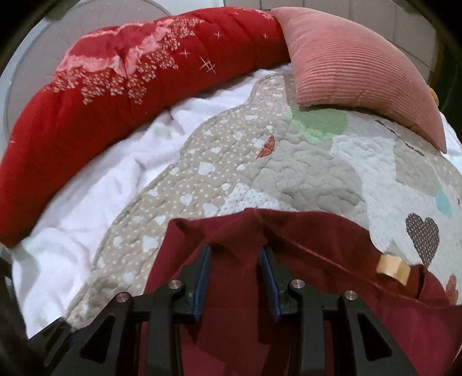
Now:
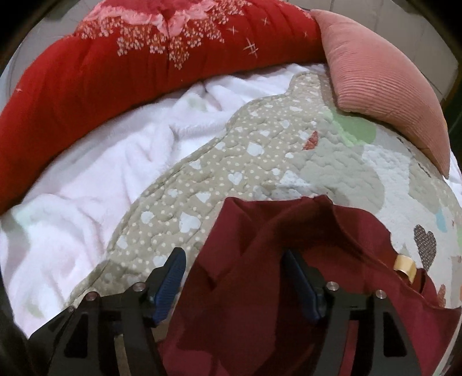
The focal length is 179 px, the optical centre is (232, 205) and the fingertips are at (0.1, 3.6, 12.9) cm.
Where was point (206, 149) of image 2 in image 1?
[162, 176]
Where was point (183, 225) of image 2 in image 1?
[145, 246]
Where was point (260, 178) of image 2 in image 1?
[208, 196]
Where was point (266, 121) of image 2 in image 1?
[218, 138]
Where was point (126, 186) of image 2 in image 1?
[105, 217]
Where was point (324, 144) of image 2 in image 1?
[283, 147]
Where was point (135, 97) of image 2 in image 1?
[107, 137]
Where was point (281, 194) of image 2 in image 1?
[230, 208]
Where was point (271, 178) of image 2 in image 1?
[220, 194]
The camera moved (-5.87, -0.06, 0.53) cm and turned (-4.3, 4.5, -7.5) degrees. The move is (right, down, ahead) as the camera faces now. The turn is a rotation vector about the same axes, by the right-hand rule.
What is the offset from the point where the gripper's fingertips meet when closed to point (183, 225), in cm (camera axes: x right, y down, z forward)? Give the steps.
Match in image 1: (145, 246)
Lens distortion: too large to triangulate
Depth by eye ~ 14.1 cm
Right of the camera = (x - centre x) * depth / focal length = (183 - 232) * 14.1 / 179 = -3.9 cm
Down from the camera = (y - centre y) * depth / focal length = (225 - 205) * 14.1 / 179 = 1.6 cm
From the fingertips = (right, down, depth) - fingertips = (-3.9, 1.6, 14.1) - (0.1, 3.6, 12.9) = (-4.0, -2.0, 1.2) cm
Would the fingertips close on that exact spot? no
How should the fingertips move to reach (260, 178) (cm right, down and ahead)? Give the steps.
Match in image 1: (208, 196)
Lens distortion: small
Corrected for the turn = (208, 196) rotated by (4.3, -4.5, 7.5) degrees = (196, 178)
Parallax in x = 196 - 260 = -64 px
Pixels from centre = 196 - 232 = -36 px
Depth = (focal length * move right - pixels from centre * move ahead) / parallax = (179 * (-5.87) - (-36) * 0.53) / (-64) = (-1050.73 - (-19.08)) / (-64) = -1031.65 / (-64) = 16.1 cm
Right of the camera = (x - centre x) * depth / focal length = (260 - 232) * 16.1 / 179 = 2.5 cm
Down from the camera = (y - centre y) * depth / focal length = (178 - 205) * 16.1 / 179 = -2.4 cm
From the fingertips = (right, down, depth) - fingertips = (2.5, -2.4, 16.1) - (0.1, 3.6, 12.9) = (2.4, -6.0, 3.2) cm
Would the fingertips close on that exact spot? no
